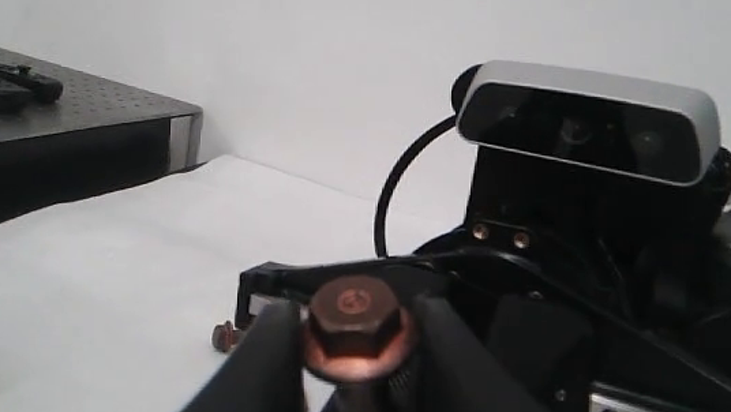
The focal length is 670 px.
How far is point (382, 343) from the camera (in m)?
0.108
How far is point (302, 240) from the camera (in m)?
0.650
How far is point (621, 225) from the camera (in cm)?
21.4
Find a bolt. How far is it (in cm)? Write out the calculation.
Position in the image: (355, 321)
Edge pixels: (310, 316), (400, 316)
Size in the image = 400 - 310 = 90 px
Actual size ~ 1.5 cm
Depth = focal length * actual size / size in the image = 670 * 1.5 / 90 = 11.2 cm
